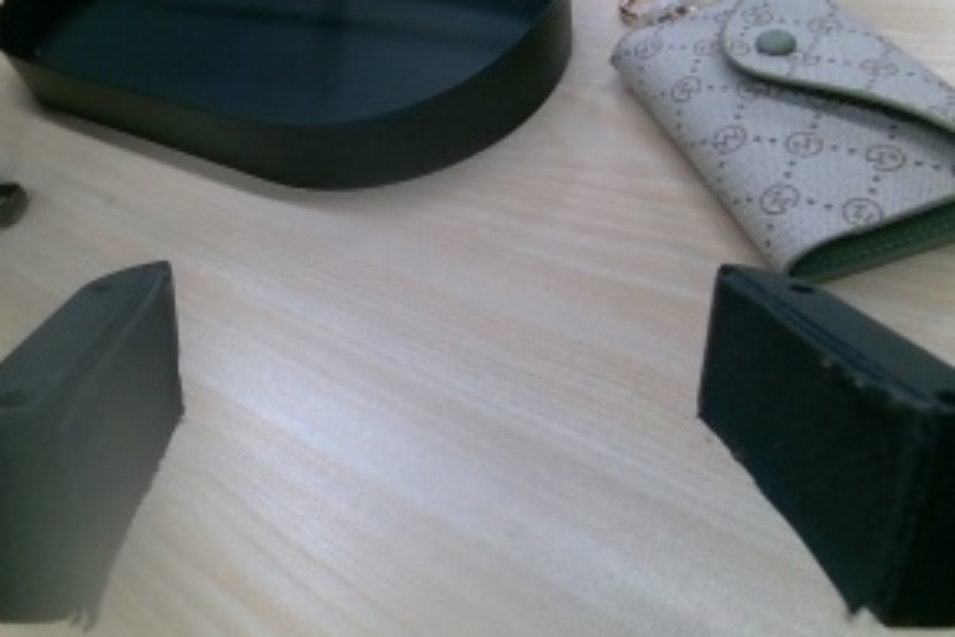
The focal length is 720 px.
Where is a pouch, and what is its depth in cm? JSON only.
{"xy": [860, 166], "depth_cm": 17.9}
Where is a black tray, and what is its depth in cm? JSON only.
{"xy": [315, 34], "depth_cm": 32.0}
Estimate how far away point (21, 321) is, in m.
0.246
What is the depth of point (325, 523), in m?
0.173
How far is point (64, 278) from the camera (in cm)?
25.6
